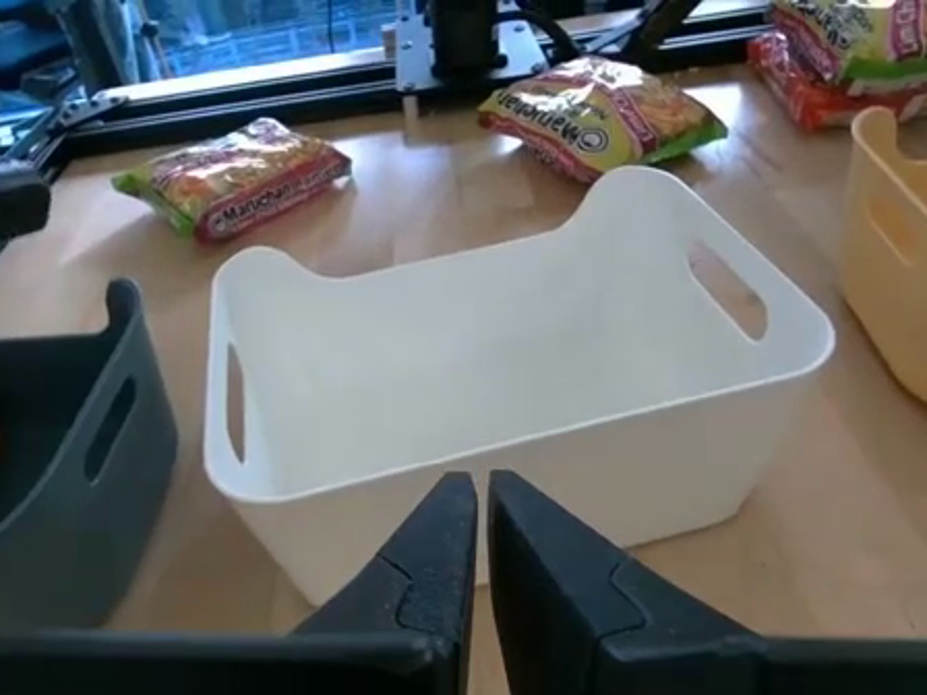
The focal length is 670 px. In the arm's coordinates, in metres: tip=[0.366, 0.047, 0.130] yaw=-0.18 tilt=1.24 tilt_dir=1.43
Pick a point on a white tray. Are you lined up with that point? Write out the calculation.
White tray: pixel (539, 354)
Where the gripper would land if it went straight down: below the picture
Error right in the picture ≈ 0.034 m
Error up in the picture ≈ 0.185 m
Picture right, in the arm's axes = (cos(yaw), sin(yaw)) = (cos(-0.18), sin(-0.18)) = (0.984, -0.179)
Picture up, in the arm's axes = (-sin(yaw), cos(yaw)) = (0.179, 0.984)
Move = error right × picture right + error up × picture up = 0.034 × (0.984, -0.179) + 0.185 × (0.179, 0.984) = (0.067, 0.176) m
Target = tip + move = (0.366, 0.047) + (0.067, 0.176) = (0.433, 0.223) m
Distance to move = √(0.067² + 0.176²) = 0.188 m
Lined up (within 0.02 m)? 0.188 ≥ 0.02, so no
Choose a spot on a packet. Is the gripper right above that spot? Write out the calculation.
Packet: pixel (234, 178)
Where the gripper would land if it went straight down: below the picture
Error right in the picture ≈ -0.141 m
Error up in the picture ≈ 0.356 m
Picture right, in the arm's axes = (cos(yaw), sin(yaw)) = (cos(-0.18), sin(-0.18)) = (0.984, -0.179)
Picture up, in the arm's axes = (-sin(yaw), cos(yaw)) = (0.179, 0.984)
Move = error right × picture right + error up × picture up = -0.141 × (0.984, -0.179) + 0.356 × (0.179, 0.984) = (-0.075, 0.376) m
Target = tip + move = (0.366, 0.047) + (-0.075, 0.376) = (0.291, 0.423) m
Distance to move = √((-0.075)² + 0.376²) = 0.383 m
Lined up (within 0.02 m)? 0.383 ≥ 0.02, so no
